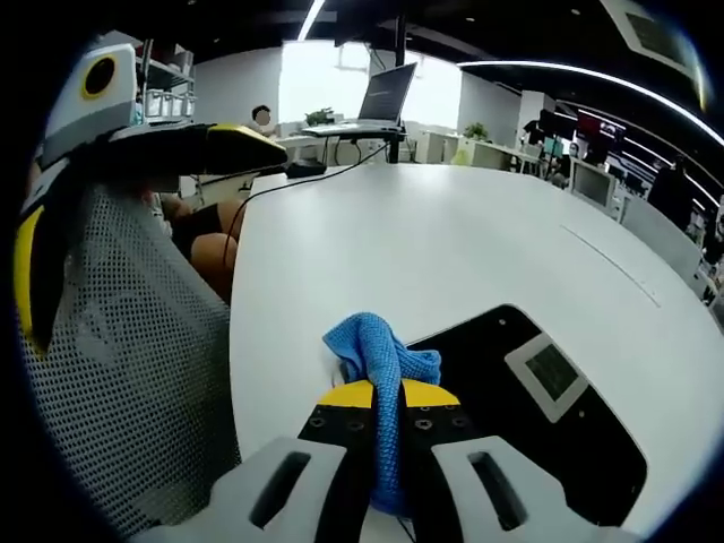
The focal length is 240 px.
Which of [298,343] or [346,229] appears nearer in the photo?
[298,343]

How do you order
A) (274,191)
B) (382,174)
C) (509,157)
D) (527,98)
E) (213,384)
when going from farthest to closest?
(527,98) > (509,157) > (382,174) > (274,191) > (213,384)

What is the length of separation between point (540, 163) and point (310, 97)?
424.6 centimetres

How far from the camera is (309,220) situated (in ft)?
1.018

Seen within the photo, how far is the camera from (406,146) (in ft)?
14.780

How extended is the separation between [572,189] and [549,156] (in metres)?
2.142

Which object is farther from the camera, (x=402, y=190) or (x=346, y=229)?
(x=402, y=190)

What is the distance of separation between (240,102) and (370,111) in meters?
4.106

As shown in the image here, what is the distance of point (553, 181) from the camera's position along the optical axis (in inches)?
117.15

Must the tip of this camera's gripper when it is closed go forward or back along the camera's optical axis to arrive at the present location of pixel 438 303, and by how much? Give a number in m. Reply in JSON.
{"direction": "forward", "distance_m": 0.062}

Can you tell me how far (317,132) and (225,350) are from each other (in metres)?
0.639

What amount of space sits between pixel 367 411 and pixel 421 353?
0.058m

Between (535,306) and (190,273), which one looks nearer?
(190,273)

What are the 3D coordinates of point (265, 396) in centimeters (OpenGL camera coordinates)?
(-6.7, -7.4, -11.6)

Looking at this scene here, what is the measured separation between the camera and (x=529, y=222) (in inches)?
14.71

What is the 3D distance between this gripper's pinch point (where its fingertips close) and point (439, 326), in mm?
57

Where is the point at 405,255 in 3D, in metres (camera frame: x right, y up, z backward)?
(0.030, 0.018, -0.248)

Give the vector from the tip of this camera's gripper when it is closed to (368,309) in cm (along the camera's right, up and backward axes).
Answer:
(-1.8, 2.7, -5.4)

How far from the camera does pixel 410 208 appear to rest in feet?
1.172

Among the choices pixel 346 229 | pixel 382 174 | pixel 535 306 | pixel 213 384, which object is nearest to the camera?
pixel 213 384

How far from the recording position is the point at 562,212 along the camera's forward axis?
488mm

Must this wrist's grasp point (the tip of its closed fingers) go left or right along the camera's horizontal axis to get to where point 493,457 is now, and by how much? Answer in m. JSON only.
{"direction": "right", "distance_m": 0.020}

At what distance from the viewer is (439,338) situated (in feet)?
0.511

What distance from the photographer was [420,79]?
3.796 m

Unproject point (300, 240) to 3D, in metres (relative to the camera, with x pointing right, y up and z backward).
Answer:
(-0.089, 0.037, -0.263)

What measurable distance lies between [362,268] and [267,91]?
474.7 cm

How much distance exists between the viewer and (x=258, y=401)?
11.3cm
